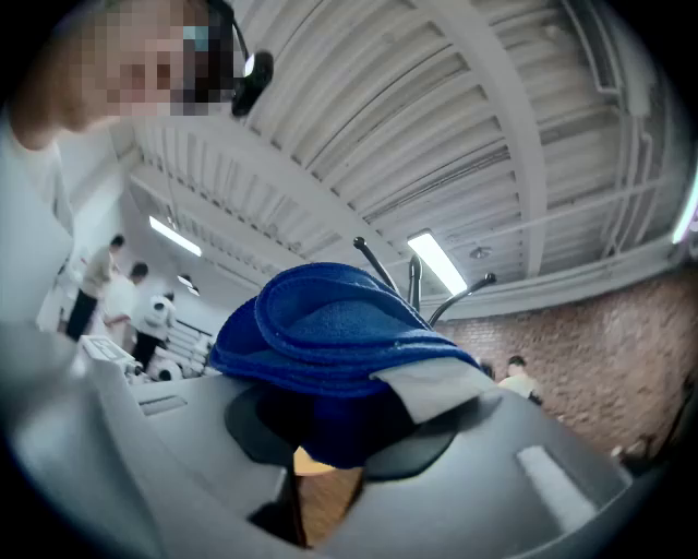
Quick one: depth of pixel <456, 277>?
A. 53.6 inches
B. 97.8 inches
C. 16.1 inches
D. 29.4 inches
A. 53.6 inches

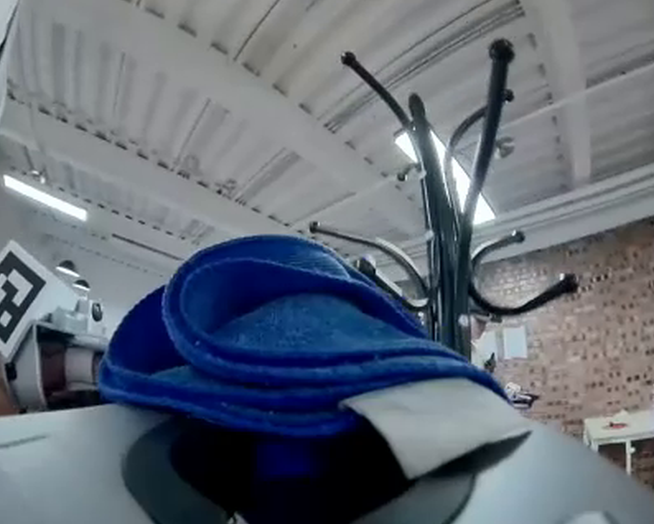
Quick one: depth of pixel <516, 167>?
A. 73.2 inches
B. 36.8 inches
A. 73.2 inches

